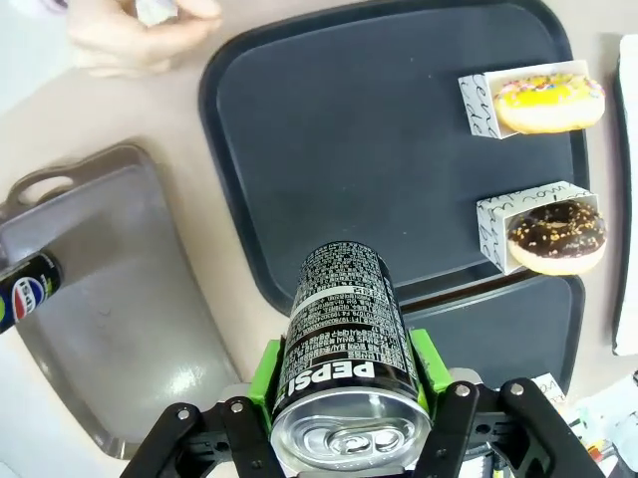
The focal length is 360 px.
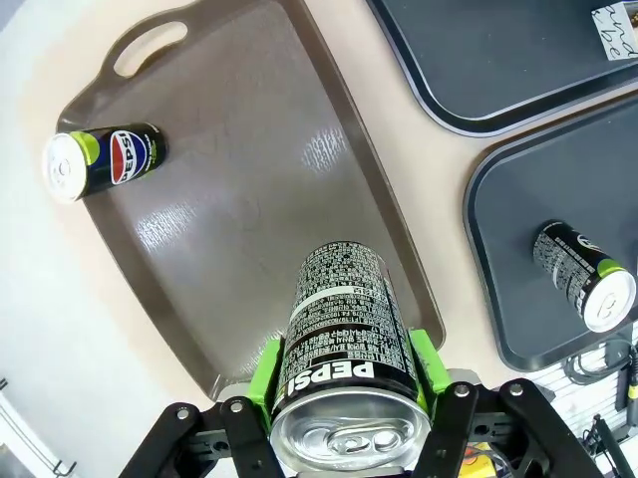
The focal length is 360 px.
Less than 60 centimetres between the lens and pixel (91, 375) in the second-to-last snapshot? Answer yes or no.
Yes
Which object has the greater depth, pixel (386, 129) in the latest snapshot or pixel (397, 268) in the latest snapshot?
Pixel (397, 268) in the latest snapshot
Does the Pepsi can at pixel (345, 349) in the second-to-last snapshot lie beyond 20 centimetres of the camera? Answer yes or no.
No
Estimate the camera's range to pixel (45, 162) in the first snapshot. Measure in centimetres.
Approx. 27.7 centimetres
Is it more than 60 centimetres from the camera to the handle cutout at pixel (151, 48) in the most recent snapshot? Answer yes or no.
No
